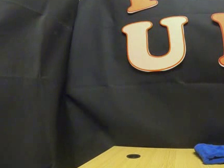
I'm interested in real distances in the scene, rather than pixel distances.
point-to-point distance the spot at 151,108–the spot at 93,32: 60 centimeters
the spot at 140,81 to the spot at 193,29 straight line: 40 centimeters
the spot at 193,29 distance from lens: 71 centimeters
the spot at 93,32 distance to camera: 97 centimeters
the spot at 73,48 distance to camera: 100 centimeters
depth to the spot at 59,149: 76 centimeters
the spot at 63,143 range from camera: 80 centimeters
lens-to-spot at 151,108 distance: 75 centimeters
